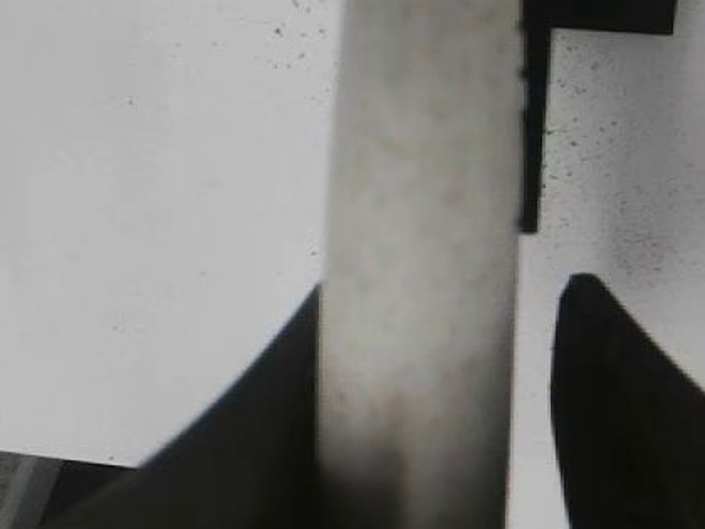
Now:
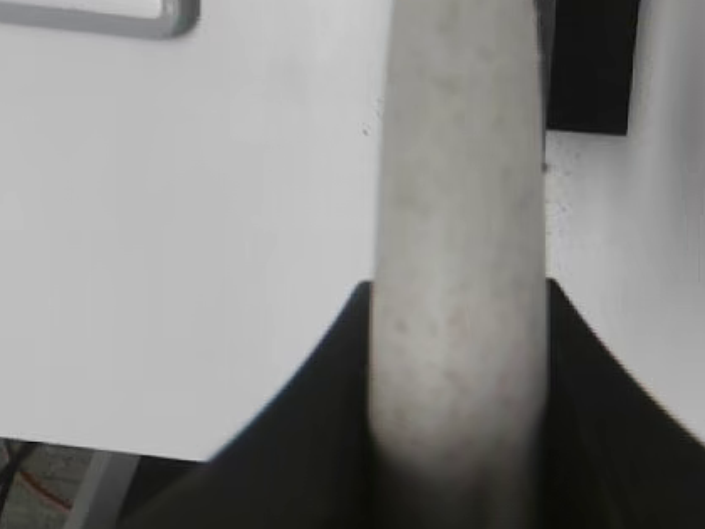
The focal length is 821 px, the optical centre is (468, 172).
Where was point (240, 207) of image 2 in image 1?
[109, 142]
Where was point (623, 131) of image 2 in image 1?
[666, 30]
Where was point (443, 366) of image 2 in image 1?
moved
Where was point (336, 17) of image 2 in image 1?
out of view
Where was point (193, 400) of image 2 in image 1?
[77, 394]
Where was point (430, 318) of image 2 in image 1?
moved
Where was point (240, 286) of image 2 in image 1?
[122, 249]
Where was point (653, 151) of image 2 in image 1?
out of view
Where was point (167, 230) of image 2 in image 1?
[10, 174]
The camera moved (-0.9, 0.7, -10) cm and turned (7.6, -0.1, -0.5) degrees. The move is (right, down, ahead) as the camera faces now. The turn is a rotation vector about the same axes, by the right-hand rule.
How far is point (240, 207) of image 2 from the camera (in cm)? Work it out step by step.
Match in image 1: (109, 142)
Lens distortion: small
Without the rotation = (109, 142) rotated by (-7.6, 0.1, 0.5) degrees = (109, 248)
Shift in x = 109 − 240 = -131 px
Pixels from centre = 109 − 468 = -359 px
Depth = (focal length × move right − pixels from centre × move ahead) / shift = (821 × (-0.9) − (-359) × (-10)) / (-131) = (-738.9 − 3590) / (-131) = -4328.9 / (-131) = 33.0 cm
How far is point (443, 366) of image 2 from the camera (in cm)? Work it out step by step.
Match in image 1: it moved, so can't triangulate
Depth ≈ 8.2 cm
